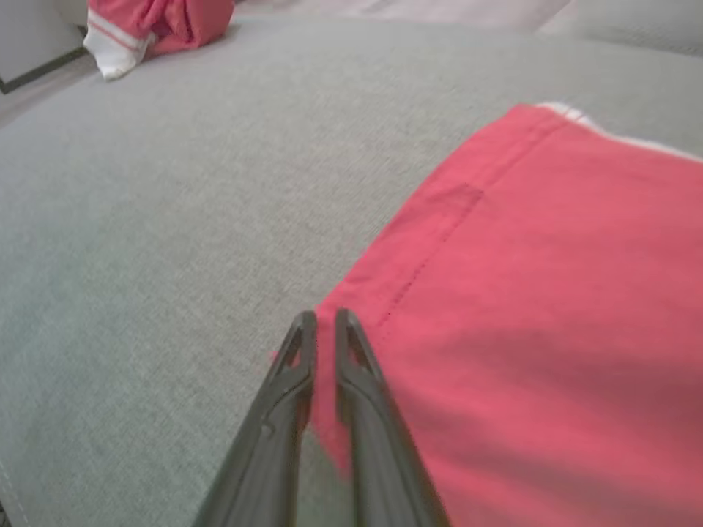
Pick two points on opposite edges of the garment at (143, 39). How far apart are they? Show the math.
Real span: about 13.2 cm
Edges: (85, 39), (213, 39)
Span in pixels = 213 - 85 = 128 px
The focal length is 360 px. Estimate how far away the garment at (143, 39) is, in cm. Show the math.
Distance from the camera = focal length * real span / span in pixels = 360 * 13.2 / 128 = 37.1 cm
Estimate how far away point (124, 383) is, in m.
0.149
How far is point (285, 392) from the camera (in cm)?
7.5
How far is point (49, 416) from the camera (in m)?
0.154
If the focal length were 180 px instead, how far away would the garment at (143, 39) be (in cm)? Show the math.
Distance from the camera = focal length * real span / span in pixels = 180 * 13.2 / 128 = 18.6 cm
